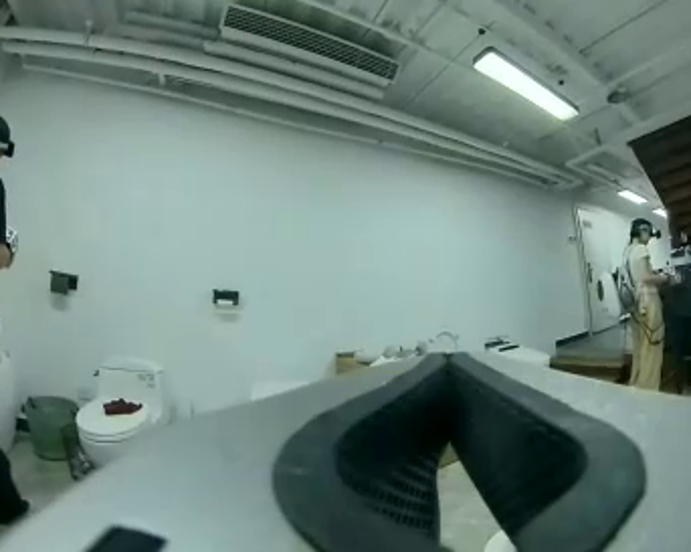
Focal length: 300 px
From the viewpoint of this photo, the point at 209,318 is 226.1 cm away.
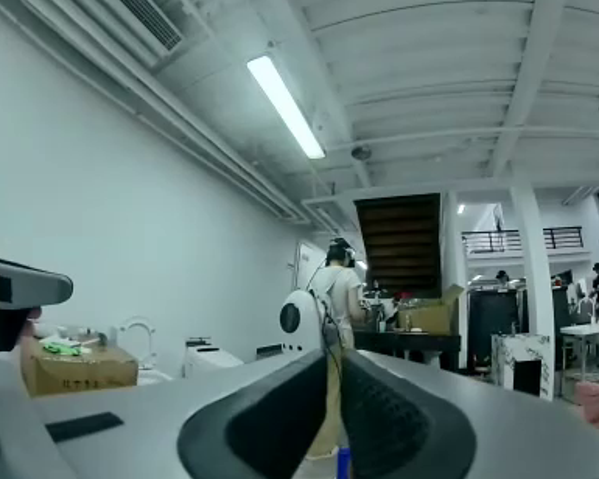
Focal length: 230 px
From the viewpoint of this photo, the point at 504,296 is 217.2 cm away.
